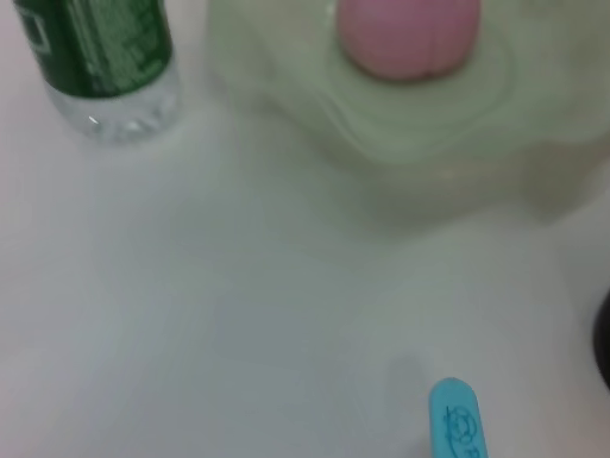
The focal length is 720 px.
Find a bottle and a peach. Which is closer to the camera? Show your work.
Bottle: pixel (100, 54), depth ~ 28.3 cm
Peach: pixel (408, 29), depth ~ 31.5 cm
Depths: 28.3 < 31.5
Closer: bottle
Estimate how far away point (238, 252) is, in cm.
29.7
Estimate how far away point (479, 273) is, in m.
0.289
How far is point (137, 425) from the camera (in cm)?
25.7
